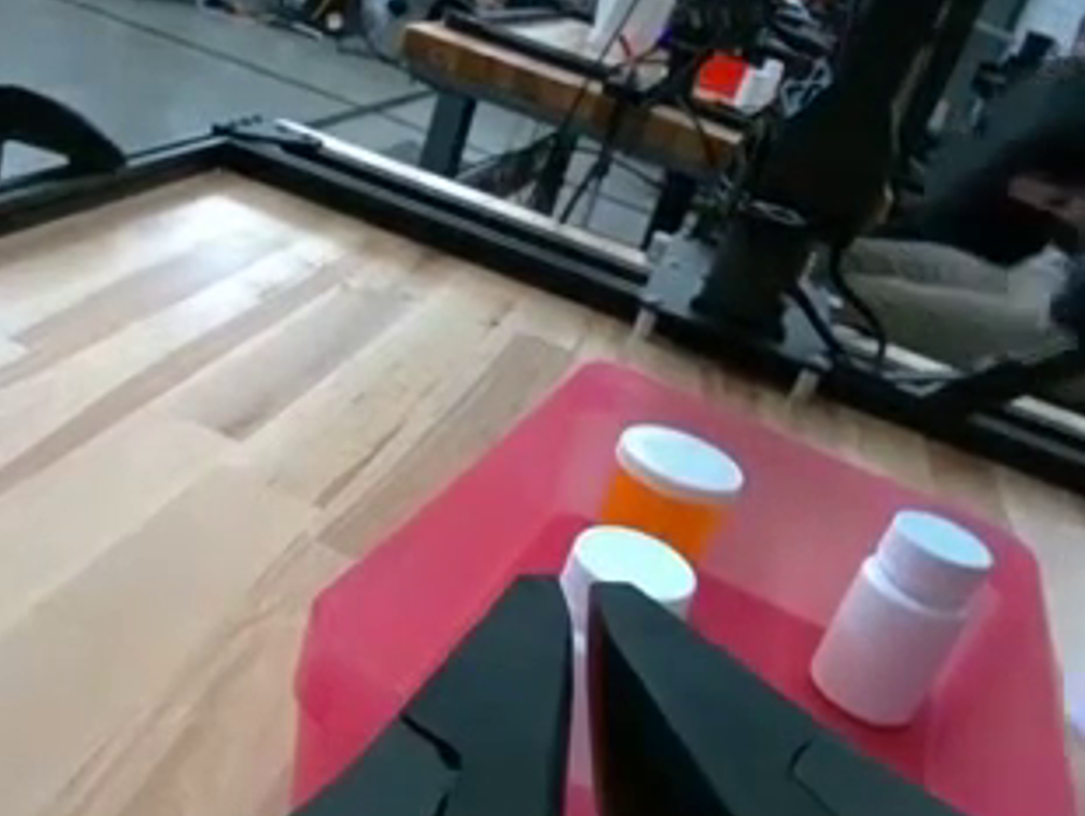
The longest side of the white bottle at pixel (901,607) is approximately three inches.
The straight-line distance between the orange bottle at pixel (677,471) and the white bottle at pixel (901,607) is four inches.
The camera sees the orange bottle at pixel (677,471) at a depth of fifteen inches.
